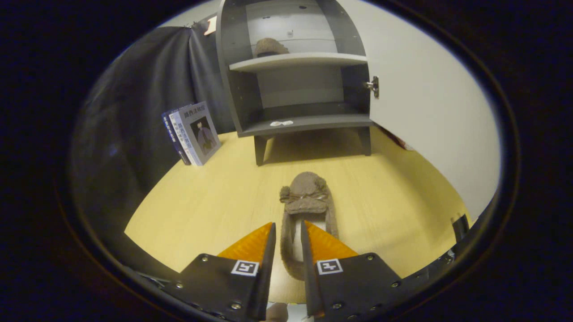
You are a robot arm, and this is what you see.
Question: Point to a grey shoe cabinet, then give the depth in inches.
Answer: (x=295, y=80), 20.0 inches

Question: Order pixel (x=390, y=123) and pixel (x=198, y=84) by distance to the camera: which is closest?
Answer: pixel (x=390, y=123)

